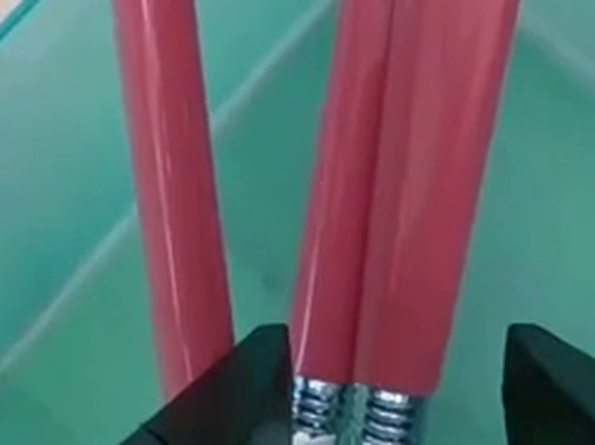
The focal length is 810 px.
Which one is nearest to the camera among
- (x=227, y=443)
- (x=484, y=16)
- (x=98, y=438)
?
(x=227, y=443)

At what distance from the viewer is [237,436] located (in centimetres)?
7.1

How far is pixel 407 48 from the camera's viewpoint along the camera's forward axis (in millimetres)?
99

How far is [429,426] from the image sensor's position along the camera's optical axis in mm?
152

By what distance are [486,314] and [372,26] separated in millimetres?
73

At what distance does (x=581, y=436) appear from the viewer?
0.081 metres

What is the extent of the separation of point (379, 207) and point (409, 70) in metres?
0.017

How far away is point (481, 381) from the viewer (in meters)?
0.153

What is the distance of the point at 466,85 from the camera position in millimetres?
97

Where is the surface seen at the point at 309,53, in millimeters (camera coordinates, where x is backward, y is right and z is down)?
(-166, 3, -35)

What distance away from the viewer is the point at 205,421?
74 millimetres

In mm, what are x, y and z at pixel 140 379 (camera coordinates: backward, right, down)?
(-156, -30, 30)

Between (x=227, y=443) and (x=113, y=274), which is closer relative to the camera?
(x=227, y=443)

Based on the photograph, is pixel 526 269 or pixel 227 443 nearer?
pixel 227 443

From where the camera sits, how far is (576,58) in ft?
0.535

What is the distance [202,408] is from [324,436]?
0.031 m

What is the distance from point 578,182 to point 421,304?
0.237 ft

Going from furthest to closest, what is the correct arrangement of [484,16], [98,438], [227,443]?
[98,438], [484,16], [227,443]

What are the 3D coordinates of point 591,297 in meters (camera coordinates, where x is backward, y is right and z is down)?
(-0.154, 0.057, 0.014)

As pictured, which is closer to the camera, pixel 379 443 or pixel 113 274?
pixel 379 443

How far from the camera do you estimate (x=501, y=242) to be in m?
0.157

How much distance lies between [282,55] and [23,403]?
3.36 inches
